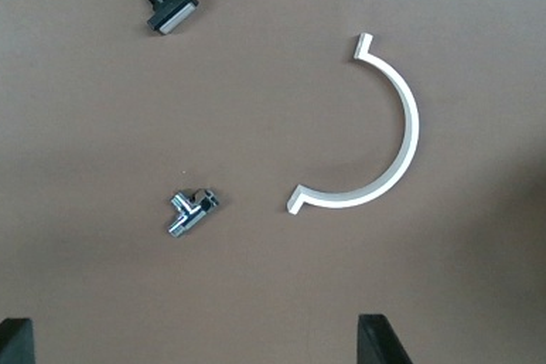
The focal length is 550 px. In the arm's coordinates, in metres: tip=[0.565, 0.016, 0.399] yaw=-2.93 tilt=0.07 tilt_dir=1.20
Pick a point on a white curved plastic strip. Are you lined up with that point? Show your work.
White curved plastic strip: pixel (334, 200)
Where the gripper would land: (237, 125)
Offset right in the picture ≈ 0.096 m
Offset up in the picture ≈ -0.077 m
Picture right, in the arm's axes = (cos(yaw), sin(yaw)) = (cos(-2.93), sin(-2.93)) = (-0.978, -0.210)
Picture up, in the arm's axes = (-sin(yaw), cos(yaw)) = (0.210, -0.978)
Move = offset right × picture right + offset up × picture up = 0.096 × (-0.978, -0.210) + (-0.077) × (0.210, -0.978) = (-0.110, 0.055) m
Goal = tip + move = (0.565, 0.016) + (-0.110, 0.055) = (0.455, 0.071) m
Length of the move = √((-0.110)² + 0.055²) = 0.123 m
Lined up (within 0.02 m)? 0.123 ≥ 0.02, so no
